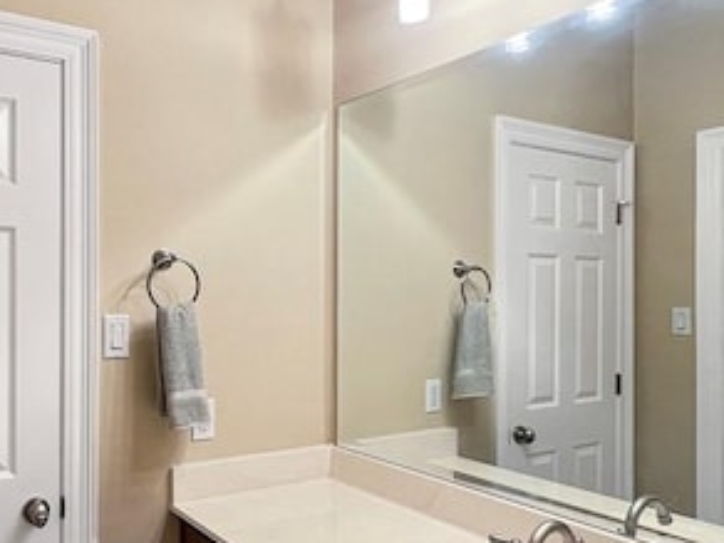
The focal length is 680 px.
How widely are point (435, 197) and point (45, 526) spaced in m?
1.33

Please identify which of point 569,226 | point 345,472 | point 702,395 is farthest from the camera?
point 345,472

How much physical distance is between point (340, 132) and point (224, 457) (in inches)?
40.5

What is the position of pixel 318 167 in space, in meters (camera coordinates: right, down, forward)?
(-0.15, -0.31, 2.08)

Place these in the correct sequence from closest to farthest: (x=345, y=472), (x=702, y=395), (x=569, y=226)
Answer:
(x=702, y=395)
(x=569, y=226)
(x=345, y=472)

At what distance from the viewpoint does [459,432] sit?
183 cm

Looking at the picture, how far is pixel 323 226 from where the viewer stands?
209cm

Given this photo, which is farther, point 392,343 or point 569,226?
point 392,343

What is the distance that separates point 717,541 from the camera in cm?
133

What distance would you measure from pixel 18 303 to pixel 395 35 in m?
1.21

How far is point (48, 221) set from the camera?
59.1 inches

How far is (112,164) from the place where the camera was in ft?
5.36

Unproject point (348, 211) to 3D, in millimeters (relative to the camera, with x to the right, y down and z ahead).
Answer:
(-62, -172, 2100)

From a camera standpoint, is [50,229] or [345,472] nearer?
[50,229]

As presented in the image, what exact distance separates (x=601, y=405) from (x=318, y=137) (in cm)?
108

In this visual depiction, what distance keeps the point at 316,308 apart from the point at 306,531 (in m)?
0.70

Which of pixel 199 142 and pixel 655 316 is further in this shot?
pixel 199 142

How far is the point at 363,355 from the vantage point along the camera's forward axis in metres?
2.05

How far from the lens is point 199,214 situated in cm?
179

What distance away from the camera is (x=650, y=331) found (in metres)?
1.52

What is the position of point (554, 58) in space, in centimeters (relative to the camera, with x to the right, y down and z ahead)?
(40, -47, 167)

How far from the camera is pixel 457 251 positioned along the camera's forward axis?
1901mm

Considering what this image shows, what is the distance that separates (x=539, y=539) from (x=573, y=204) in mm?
747
